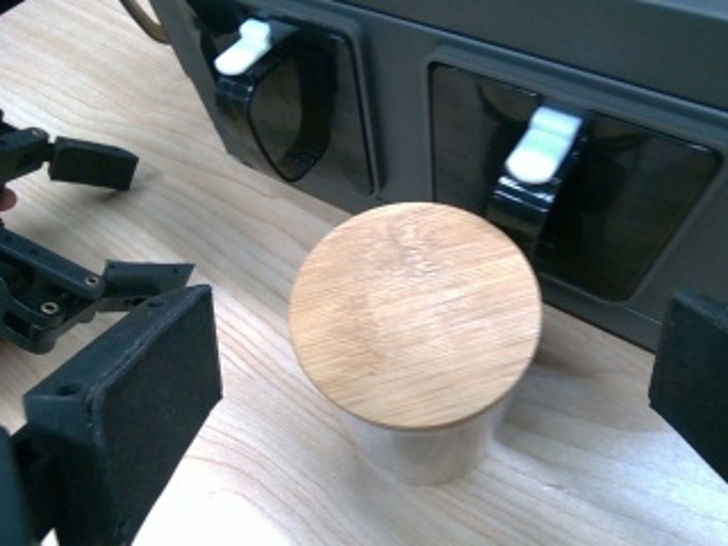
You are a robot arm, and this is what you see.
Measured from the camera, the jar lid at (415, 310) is thirteen centimetres away.
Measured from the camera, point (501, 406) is thirteen centimetres away.
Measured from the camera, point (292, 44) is seventeen centimetres away.
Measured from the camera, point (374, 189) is twenty-one centimetres away.
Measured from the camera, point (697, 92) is ten centimetres away.
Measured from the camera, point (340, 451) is nineteen centimetres away.
